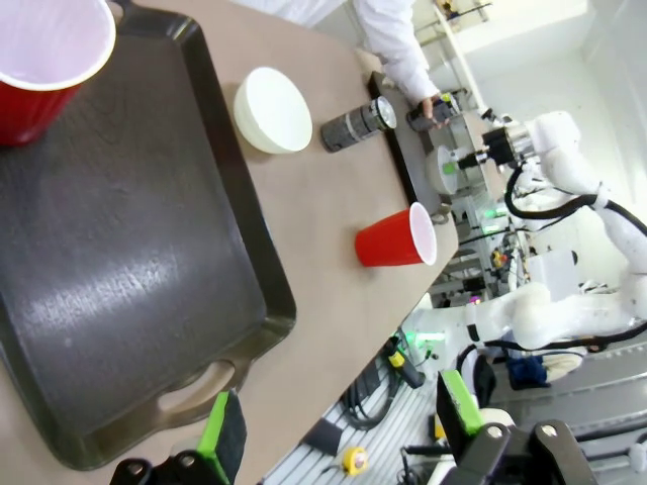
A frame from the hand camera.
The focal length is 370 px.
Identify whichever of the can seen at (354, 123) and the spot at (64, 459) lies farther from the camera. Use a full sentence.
Depth comparison of the can seen at (354, 123) and the spot at (64, 459): the farther is the can seen at (354, 123).

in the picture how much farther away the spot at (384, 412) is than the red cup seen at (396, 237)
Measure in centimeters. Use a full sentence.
From the camera, the spot at (384, 412) is more distant than the red cup seen at (396, 237) by 28.5 centimetres.

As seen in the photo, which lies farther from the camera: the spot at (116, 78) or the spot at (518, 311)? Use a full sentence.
Of the spot at (116, 78) and the spot at (518, 311), the one sitting further away is the spot at (518, 311).

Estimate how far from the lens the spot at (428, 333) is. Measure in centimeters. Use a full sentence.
The camera's distance to the spot at (428, 333) comes out to 99.1 centimetres.

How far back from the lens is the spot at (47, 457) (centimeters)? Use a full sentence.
The camera's distance to the spot at (47, 457) comes out to 17.5 centimetres.

